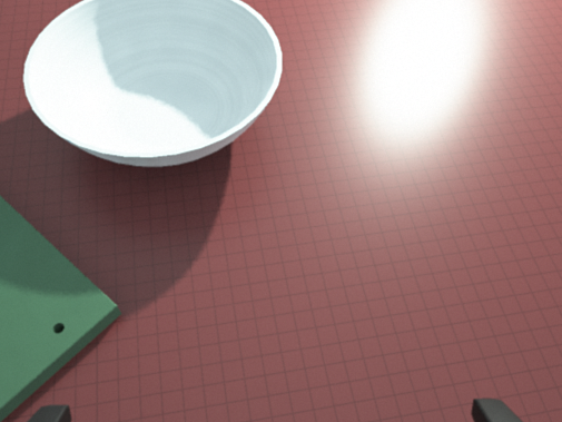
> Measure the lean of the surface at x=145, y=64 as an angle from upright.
54°
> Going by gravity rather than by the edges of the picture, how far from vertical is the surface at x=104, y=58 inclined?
45°
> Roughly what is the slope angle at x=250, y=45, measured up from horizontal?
60°
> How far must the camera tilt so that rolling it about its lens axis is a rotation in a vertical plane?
56°
